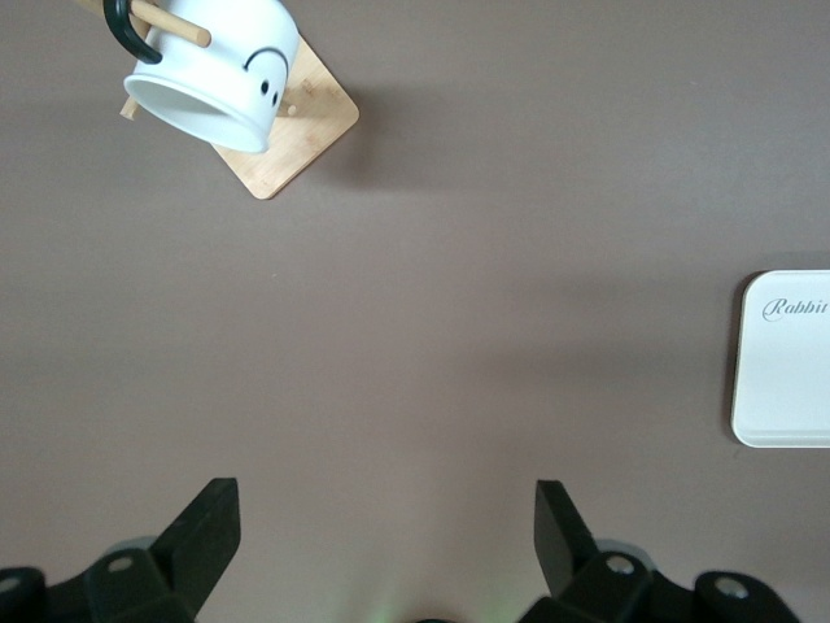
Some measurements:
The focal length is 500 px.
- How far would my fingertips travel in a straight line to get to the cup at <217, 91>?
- 271 mm, roughly.
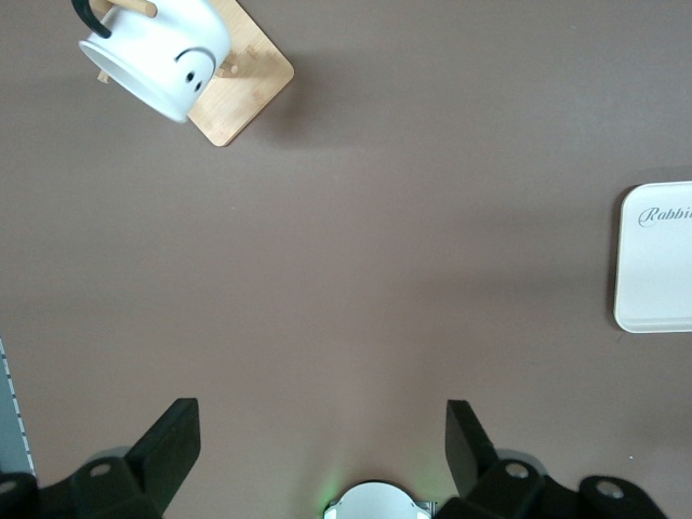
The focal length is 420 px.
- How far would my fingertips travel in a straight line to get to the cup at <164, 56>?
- 305 mm, roughly.
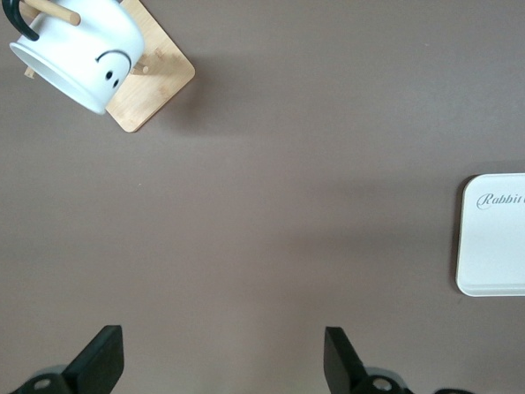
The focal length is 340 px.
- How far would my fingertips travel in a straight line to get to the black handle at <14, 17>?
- 299 mm, roughly.
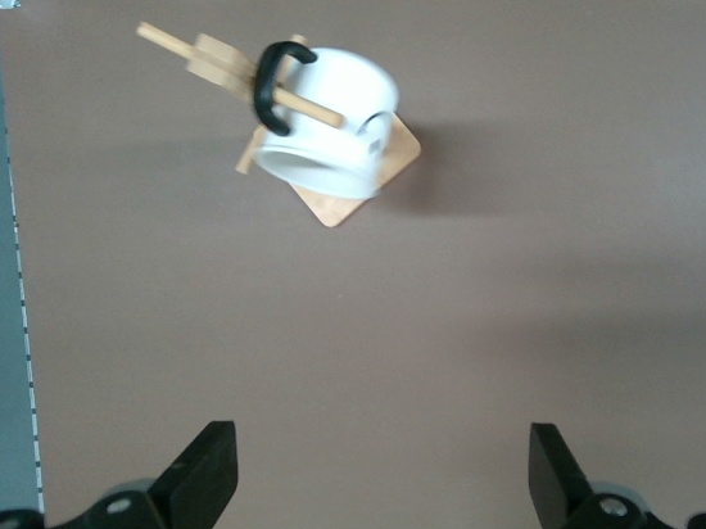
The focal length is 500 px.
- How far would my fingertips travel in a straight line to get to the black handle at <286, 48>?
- 251 mm, roughly.
